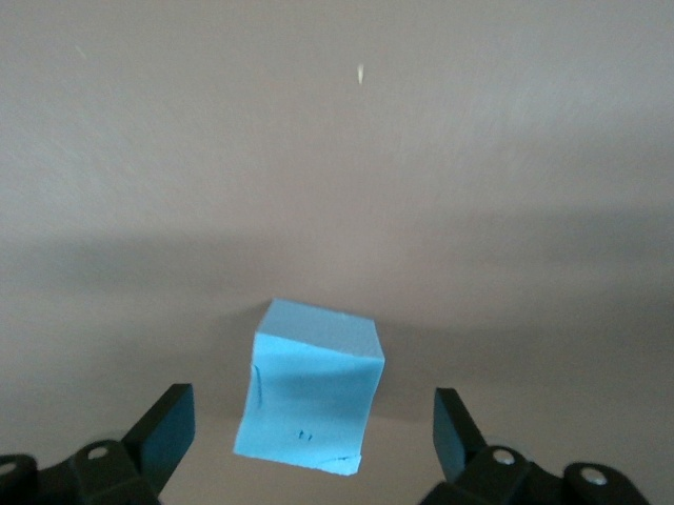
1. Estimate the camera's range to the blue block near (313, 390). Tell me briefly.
Roughly 0.176 m from the viewpoint.
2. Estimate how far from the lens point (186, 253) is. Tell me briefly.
Around 0.223 m.
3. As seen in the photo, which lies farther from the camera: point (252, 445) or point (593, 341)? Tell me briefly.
It's point (593, 341).
